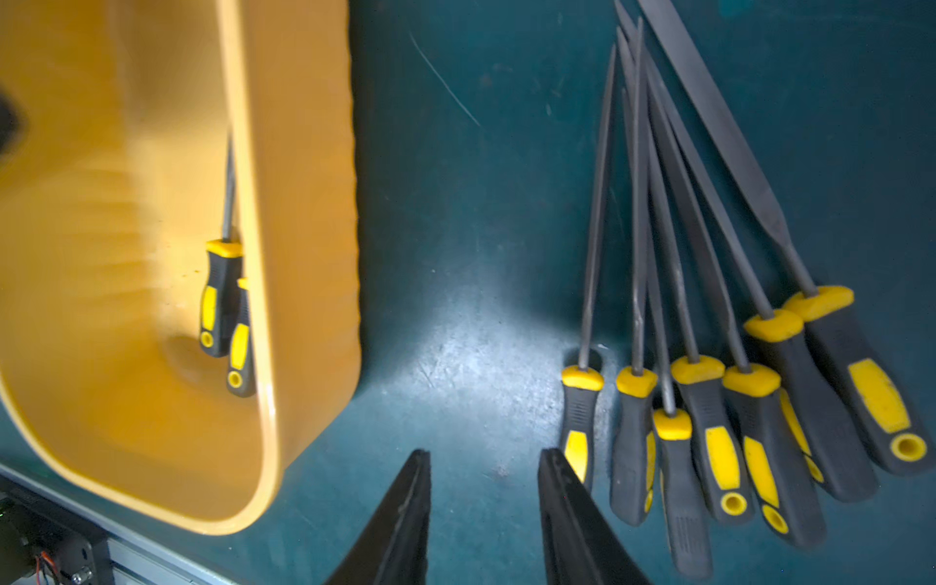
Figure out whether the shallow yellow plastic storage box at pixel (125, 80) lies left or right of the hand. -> left
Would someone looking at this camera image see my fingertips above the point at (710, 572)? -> yes
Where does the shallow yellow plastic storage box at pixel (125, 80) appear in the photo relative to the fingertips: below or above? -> above
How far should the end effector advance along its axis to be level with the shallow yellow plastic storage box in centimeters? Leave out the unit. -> 13.9
